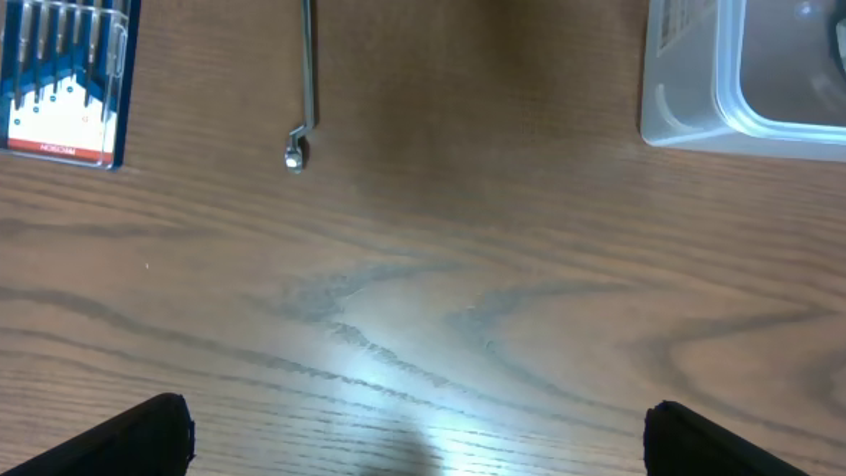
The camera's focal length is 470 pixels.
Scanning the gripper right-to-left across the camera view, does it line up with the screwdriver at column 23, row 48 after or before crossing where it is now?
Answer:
after
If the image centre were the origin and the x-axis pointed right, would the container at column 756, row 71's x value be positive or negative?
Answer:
positive
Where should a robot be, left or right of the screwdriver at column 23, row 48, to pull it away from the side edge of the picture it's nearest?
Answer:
right
